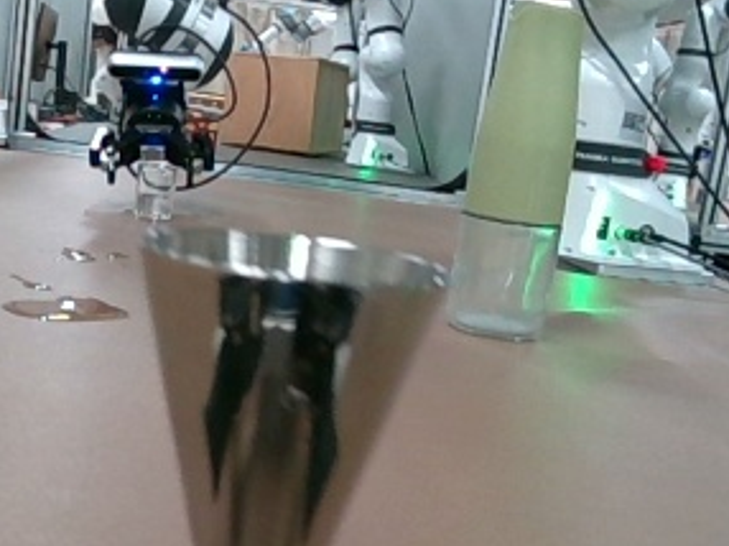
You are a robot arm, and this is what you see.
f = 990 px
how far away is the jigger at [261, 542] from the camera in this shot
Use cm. roughly 14.0 centimetres
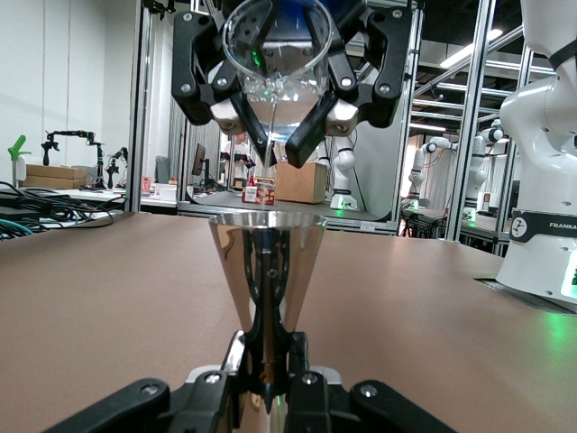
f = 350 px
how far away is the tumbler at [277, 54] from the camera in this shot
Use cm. roughly 22.6 centimetres
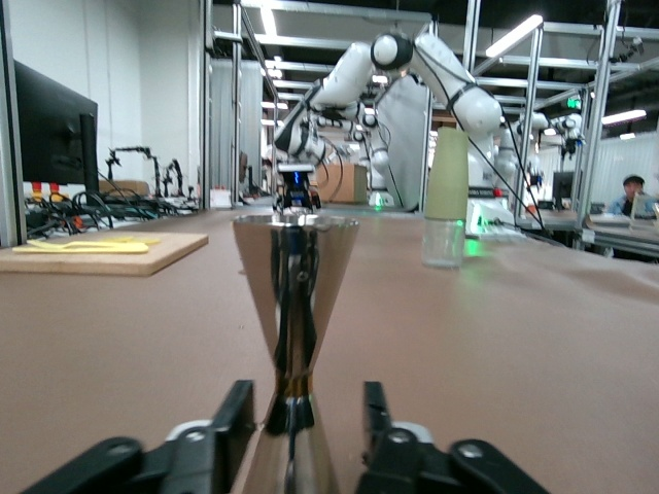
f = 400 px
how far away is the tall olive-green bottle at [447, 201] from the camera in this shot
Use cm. roughly 66.4 centimetres
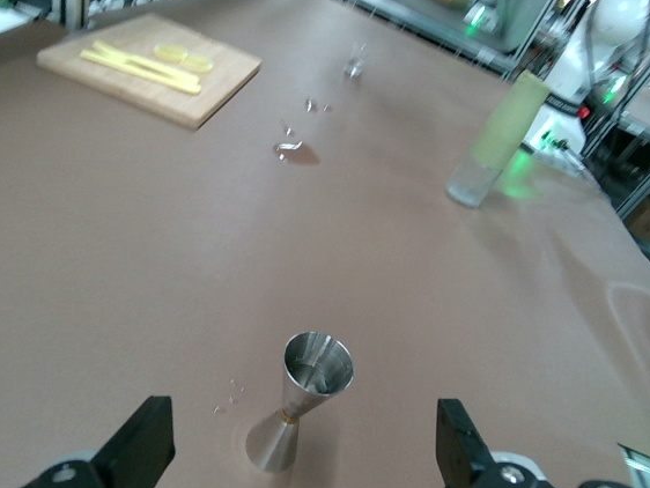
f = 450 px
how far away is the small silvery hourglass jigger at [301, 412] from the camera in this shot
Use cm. roughly 30.3 centimetres
